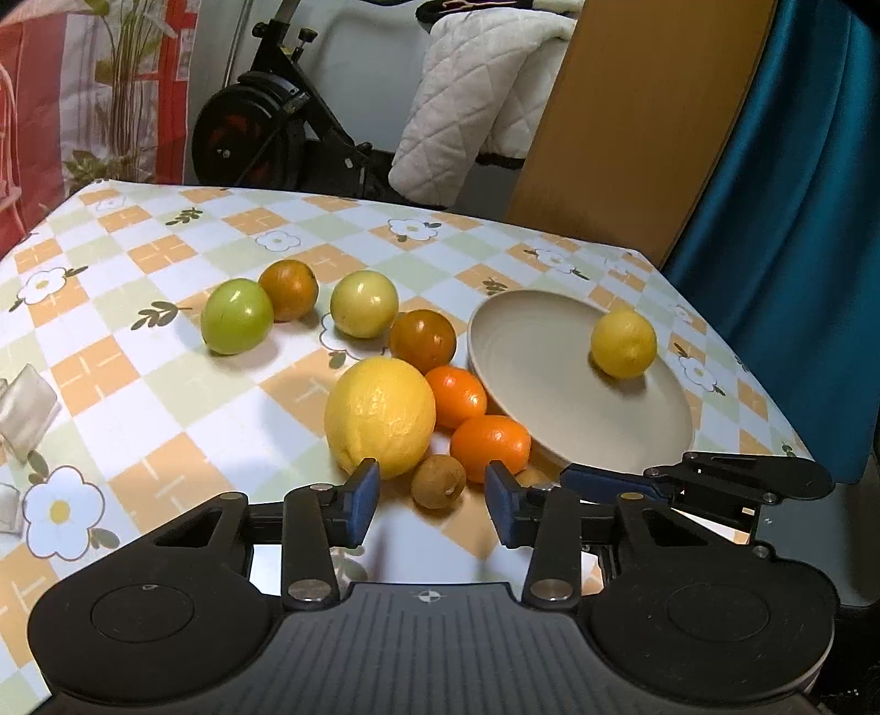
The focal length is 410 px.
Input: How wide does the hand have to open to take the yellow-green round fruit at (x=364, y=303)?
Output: 45mm
